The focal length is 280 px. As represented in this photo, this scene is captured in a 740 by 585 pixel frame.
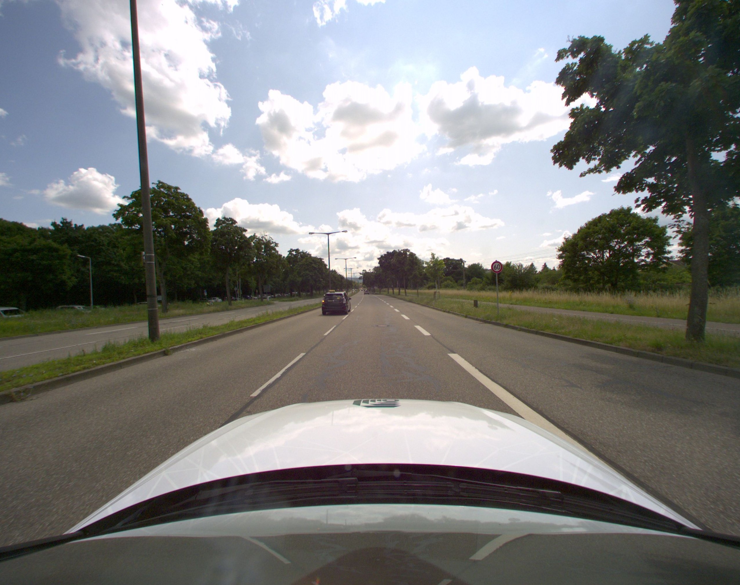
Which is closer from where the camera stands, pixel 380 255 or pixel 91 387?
pixel 91 387

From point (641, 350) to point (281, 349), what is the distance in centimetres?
903

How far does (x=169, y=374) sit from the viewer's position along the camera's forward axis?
5.54 meters

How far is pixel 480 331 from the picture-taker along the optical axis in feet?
35.5

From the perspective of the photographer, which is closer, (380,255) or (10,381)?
(10,381)

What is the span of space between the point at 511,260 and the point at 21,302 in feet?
241

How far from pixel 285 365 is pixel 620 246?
135 feet

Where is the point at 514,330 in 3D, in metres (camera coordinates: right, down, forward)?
(5.78, 1.49, 11.23)

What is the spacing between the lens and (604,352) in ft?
23.5

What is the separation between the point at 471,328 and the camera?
464 inches

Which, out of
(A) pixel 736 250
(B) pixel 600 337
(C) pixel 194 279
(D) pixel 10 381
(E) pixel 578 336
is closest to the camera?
(D) pixel 10 381

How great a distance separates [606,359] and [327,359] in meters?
6.30

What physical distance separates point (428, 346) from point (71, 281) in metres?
46.9

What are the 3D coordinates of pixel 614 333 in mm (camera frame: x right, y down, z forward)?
(7155, 1181, 8197)

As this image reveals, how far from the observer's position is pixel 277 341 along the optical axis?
29.7 feet

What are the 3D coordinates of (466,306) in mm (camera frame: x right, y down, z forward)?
(6247, 931, 18282)

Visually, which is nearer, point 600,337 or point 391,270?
point 600,337

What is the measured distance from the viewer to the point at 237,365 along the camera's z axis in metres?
6.12

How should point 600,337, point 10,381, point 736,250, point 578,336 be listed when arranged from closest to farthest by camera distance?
point 10,381 < point 600,337 < point 578,336 < point 736,250

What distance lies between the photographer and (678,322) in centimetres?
1017

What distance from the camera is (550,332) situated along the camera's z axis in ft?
31.8

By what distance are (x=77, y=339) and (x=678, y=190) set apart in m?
21.6

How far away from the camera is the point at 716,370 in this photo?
5.39 m
